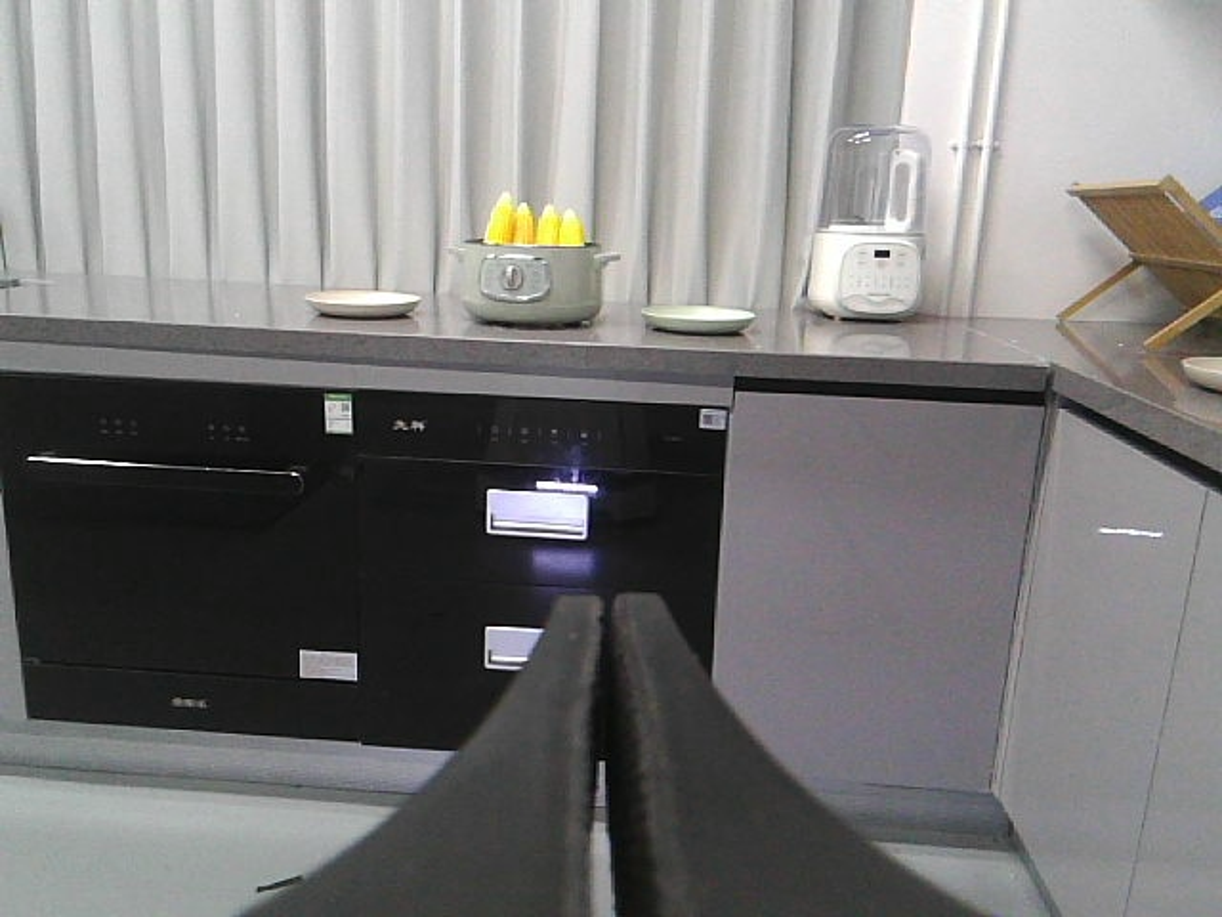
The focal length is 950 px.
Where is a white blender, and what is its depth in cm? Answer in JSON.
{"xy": [869, 224], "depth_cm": 183.6}
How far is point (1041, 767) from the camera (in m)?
1.408
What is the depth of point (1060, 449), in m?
1.372
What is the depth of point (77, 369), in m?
1.535
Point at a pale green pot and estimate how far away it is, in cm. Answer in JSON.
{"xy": [529, 283], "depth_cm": 152.9}
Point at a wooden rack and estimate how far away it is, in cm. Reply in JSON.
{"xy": [1146, 241], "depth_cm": 179.3}
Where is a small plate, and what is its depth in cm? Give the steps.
Location: (363, 302)
Endpoints: (310, 305), (419, 305)
Span in the image = 419 − 310 = 109 px
Real span ≈ 19.5 cm
Depth = focal length × real span / span in the image = 950 × 19.5 / 109 = 170.0 cm
